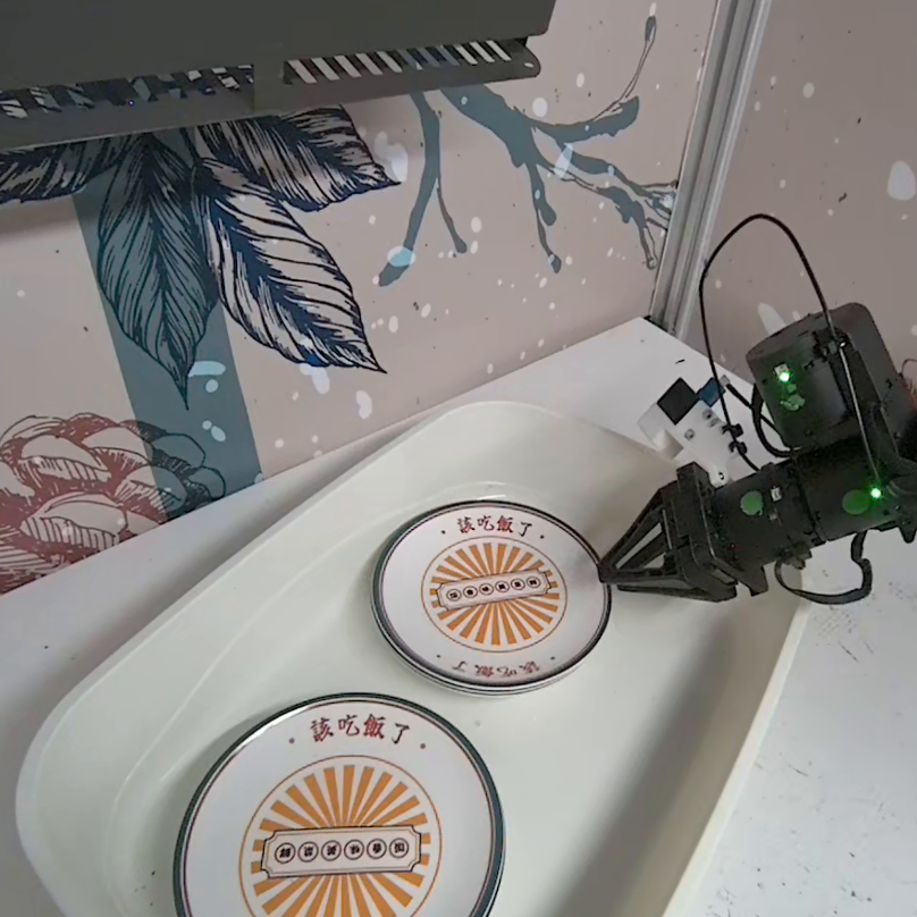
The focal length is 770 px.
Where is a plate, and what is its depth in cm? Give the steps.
Position in the image: (339, 836)
Opposite edges: (176, 858), (502, 858)
Size in the image = 502 − 176 = 326 px
True size ≈ 17.8 cm
Distance from the camera = focal length × true size ÷ size in the image = 770 × 17.8 ÷ 326 = 42.0 cm
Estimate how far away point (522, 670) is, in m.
0.542
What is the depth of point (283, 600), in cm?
53.4
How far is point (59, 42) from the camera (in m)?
0.307
